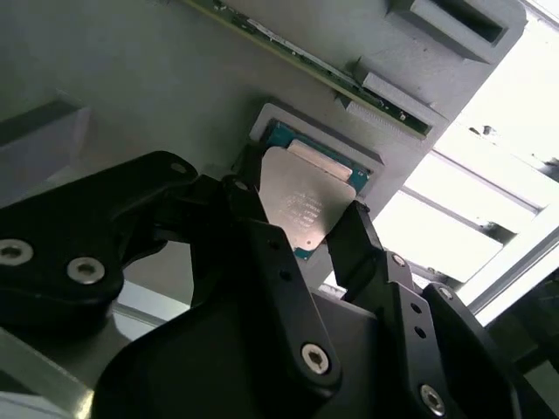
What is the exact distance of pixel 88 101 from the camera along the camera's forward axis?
0.150 m

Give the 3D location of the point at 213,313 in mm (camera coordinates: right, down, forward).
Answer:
(-13, 22, 71)

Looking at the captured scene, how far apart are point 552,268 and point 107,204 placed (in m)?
0.226

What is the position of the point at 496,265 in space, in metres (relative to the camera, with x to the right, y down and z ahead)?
(0.123, 0.033, 0.193)

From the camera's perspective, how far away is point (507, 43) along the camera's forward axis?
112 mm

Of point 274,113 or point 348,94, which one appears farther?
point 274,113

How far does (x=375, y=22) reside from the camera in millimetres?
130

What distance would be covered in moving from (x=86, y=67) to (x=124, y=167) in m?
0.080

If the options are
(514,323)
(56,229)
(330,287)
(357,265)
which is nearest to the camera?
(56,229)

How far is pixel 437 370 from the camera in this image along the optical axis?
7.4cm

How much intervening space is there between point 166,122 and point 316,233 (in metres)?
0.083

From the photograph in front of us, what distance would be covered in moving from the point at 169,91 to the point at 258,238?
93mm

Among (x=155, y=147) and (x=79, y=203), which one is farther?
(x=155, y=147)

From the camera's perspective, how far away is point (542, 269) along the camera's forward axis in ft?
0.631

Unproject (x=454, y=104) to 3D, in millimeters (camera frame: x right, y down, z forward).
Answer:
(74, -43, 143)

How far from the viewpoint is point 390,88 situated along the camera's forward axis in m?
0.122

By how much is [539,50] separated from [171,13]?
148 mm

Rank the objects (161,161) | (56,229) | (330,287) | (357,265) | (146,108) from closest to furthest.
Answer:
(56,229), (161,161), (357,265), (146,108), (330,287)

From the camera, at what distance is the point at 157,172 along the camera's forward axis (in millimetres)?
97

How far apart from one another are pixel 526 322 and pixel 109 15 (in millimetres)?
1508

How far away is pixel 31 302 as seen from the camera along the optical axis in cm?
5.4

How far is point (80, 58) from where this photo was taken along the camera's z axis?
0.141 meters
